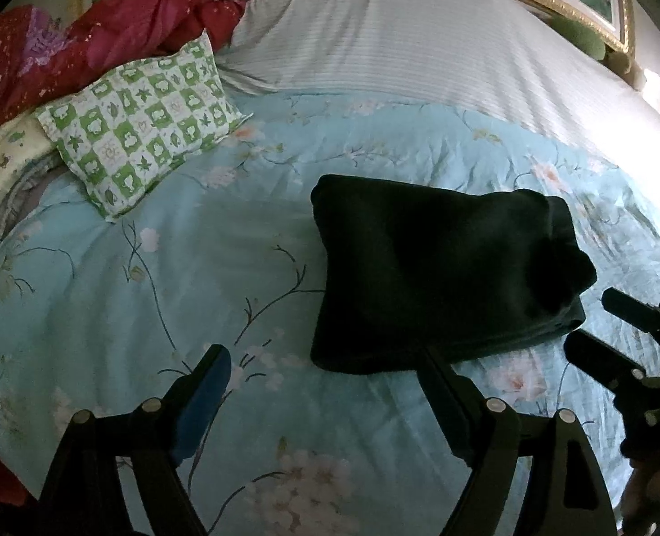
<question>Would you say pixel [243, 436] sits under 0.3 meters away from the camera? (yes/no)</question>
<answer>yes</answer>
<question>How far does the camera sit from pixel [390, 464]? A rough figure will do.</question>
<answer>0.14 meters</answer>
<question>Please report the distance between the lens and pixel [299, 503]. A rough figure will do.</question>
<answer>0.13 meters</answer>
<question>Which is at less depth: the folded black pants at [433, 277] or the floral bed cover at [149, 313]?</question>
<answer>the folded black pants</answer>
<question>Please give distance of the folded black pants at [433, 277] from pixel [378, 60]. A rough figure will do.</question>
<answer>0.56 meters</answer>
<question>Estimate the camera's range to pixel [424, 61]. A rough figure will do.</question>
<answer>0.46 meters</answer>
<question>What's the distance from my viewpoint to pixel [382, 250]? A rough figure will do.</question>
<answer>0.19 meters</answer>
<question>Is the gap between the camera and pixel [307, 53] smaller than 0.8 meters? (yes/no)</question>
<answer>yes</answer>
